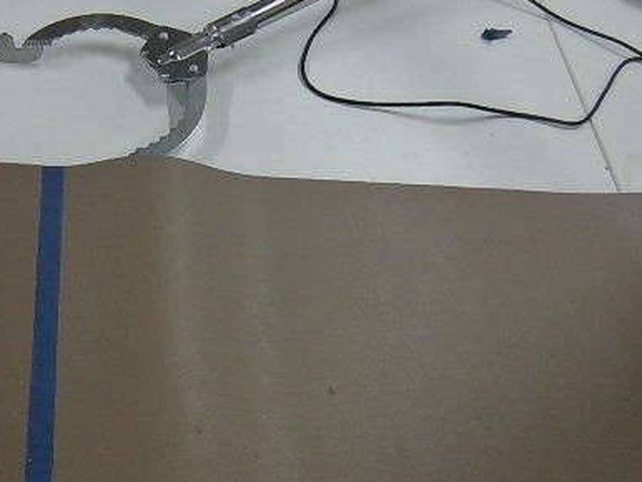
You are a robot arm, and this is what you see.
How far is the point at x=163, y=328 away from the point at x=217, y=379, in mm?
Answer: Roughly 33 millimeters
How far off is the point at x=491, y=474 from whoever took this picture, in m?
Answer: Roughly 0.332 meters
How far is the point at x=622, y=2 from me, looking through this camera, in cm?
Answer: Roughly 76.1 centimeters
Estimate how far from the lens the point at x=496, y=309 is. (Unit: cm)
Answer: Roughly 38.2 centimeters
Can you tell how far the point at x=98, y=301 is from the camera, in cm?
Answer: Roughly 32.7 centimeters
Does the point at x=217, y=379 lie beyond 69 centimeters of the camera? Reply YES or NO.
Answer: NO
